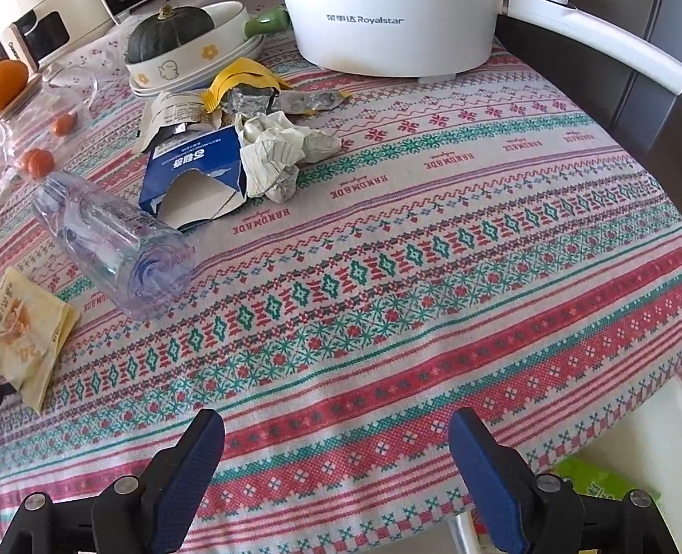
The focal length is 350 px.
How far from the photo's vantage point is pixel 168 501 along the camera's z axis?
0.063 meters

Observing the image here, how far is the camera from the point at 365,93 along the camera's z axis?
0.298 meters

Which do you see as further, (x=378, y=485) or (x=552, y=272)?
(x=552, y=272)

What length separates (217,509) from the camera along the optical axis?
14.9 centimetres

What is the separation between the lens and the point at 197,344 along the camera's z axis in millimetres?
198

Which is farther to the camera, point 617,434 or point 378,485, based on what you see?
point 617,434

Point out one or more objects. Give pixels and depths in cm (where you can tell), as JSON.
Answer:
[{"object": "box", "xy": [192, 175], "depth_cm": 23.8}, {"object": "tablecloth", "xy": [393, 273], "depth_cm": 20.2}, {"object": "wad", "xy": [278, 153], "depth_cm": 20.4}, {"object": "squash", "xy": [169, 35]}, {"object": "bottle", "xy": [118, 244], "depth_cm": 17.4}, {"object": "bowl", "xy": [198, 61], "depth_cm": 29.0}]

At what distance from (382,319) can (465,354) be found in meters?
0.048

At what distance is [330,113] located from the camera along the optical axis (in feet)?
0.947

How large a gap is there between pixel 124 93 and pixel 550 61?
64.8 centimetres

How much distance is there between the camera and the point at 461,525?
0.550ft

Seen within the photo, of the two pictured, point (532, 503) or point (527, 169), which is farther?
point (527, 169)

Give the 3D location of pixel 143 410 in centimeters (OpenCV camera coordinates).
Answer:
(-12.3, 7.9, 18.2)

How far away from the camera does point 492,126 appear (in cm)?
26.0

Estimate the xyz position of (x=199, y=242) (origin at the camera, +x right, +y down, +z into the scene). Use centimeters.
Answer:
(-9.9, -2.6, 23.3)

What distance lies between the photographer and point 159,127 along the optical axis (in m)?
0.249

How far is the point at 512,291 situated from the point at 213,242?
0.194 m

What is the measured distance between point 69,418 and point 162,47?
1.144ft
